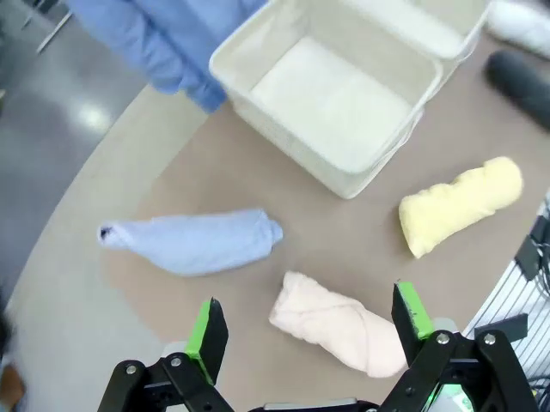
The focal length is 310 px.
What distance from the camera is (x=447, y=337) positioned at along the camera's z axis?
87 mm

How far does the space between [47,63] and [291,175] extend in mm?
2676

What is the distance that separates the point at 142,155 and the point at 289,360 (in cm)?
141.1

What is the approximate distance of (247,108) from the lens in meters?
0.45

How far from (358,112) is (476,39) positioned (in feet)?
1.10

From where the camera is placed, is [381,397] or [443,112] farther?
[443,112]

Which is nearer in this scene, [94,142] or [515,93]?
[515,93]

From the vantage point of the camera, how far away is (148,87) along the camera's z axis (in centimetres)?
161.8

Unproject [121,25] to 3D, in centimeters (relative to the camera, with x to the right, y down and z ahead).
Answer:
(-27.5, -33.3, 44.4)

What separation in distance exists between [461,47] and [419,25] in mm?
209

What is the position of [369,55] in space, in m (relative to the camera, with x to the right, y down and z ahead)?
(0.161, -0.260, 0.462)

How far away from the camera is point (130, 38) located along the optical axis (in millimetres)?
478

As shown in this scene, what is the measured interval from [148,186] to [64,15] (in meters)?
2.10

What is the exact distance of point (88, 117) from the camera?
1.72 metres

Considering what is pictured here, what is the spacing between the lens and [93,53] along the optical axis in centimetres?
182.1

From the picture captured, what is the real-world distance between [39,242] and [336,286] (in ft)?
6.55

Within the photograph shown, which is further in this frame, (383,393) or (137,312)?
(137,312)

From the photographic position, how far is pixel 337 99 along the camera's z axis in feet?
1.69

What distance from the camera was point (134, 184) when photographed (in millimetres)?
1539

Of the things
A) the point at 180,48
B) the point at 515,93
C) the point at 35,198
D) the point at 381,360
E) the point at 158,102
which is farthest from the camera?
the point at 35,198

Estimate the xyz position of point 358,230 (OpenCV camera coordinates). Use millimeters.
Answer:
(135, 32, 487)

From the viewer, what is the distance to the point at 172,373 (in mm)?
88

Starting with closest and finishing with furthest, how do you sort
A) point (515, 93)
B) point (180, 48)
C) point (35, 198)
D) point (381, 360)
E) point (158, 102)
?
point (381, 360) → point (515, 93) → point (180, 48) → point (158, 102) → point (35, 198)
